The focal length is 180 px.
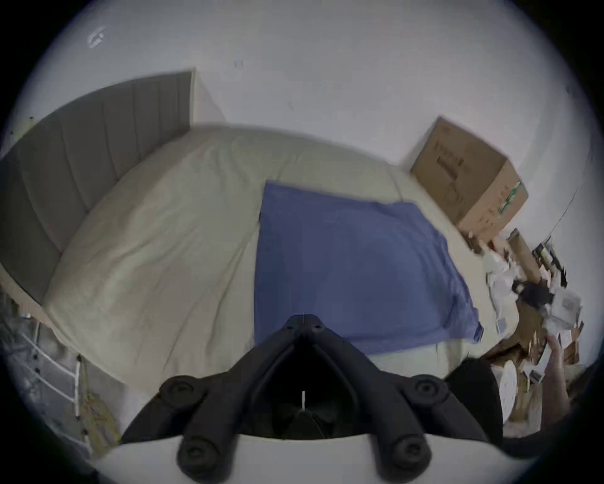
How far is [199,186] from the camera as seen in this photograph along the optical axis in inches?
17.51

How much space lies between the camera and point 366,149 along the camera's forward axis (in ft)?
3.30

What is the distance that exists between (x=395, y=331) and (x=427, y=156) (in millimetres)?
1212

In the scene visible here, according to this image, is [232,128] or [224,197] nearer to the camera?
[224,197]

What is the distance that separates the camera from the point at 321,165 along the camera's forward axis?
0.69 m

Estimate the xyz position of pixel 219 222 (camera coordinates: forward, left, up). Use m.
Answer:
(0.377, 0.187, 0.046)

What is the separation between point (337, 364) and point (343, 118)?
1.13 meters

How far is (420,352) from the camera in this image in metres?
0.27

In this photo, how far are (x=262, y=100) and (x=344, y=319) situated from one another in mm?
1082

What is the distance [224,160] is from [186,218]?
31.2 centimetres

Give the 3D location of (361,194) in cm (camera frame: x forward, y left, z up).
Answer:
(60.3, -21.2, 17.3)

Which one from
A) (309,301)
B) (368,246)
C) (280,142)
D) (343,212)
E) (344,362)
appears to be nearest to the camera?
(344,362)

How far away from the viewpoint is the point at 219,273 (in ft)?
0.99

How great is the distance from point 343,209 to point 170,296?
1.561 feet

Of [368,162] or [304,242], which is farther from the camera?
[368,162]

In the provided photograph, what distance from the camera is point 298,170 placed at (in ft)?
2.01

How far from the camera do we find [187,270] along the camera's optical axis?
0.942ft

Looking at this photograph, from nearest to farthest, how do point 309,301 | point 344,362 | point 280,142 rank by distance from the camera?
point 344,362, point 309,301, point 280,142

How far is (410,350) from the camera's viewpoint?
0.904ft

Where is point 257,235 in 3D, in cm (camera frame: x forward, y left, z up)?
(37.7, 9.7, 1.6)

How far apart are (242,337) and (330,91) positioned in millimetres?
1115

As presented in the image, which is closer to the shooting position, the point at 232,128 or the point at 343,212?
the point at 343,212

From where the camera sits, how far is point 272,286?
310 millimetres
